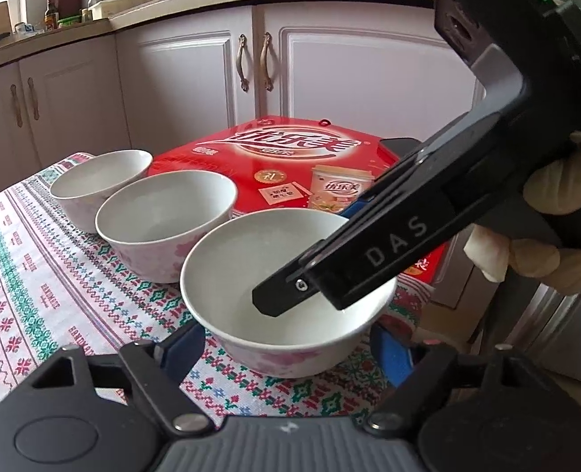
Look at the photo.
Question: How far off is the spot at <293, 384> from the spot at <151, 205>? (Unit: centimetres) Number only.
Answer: 18.8

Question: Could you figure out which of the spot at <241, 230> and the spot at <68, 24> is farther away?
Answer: spot at <68, 24>

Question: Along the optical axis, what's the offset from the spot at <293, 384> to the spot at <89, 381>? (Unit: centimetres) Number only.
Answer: -10.1

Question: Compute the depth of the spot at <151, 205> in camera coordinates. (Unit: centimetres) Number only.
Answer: 26.6

